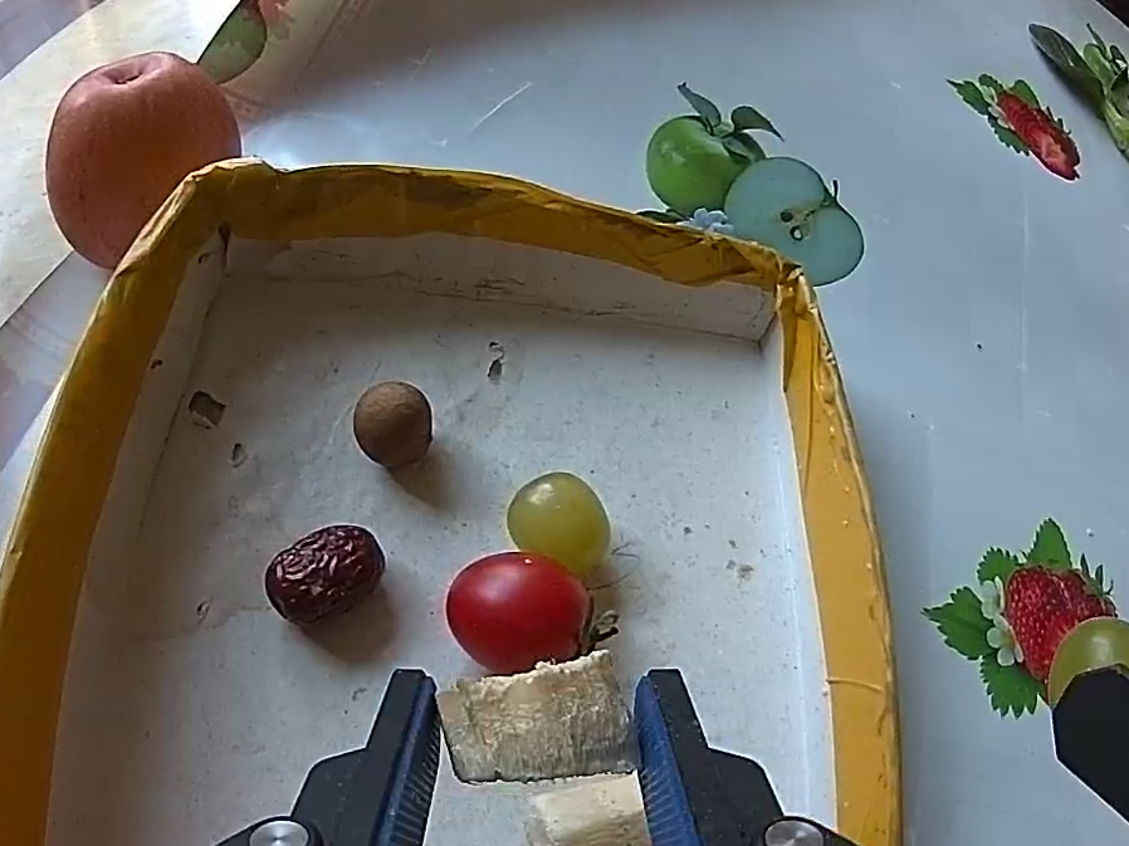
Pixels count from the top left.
Quick one: in the image, is the red cherry tomato at (x=517, y=612) down or up from the yellow-rimmed white tray at (x=844, y=474)?
(A) up
(B) down
Answer: B
To bring the pale sugarcane-like chunk to the large apple, is the motion to the right or to the left in the image?
(A) right
(B) left
Answer: B
which way does the brown longan move in the image to get to the red date, up or down?
(A) down
(B) up
Answer: A
in this photo, which way does the red cherry tomato at (x=517, y=612) have to slide to end up at the yellow-rimmed white tray at (x=844, y=474): right or left?
(A) right
(B) left
Answer: A
Looking at the frame, which way is the pale sugarcane-like chunk from the yellow-rimmed white tray at (x=844, y=474), up or down?
(A) down
(B) up
Answer: A
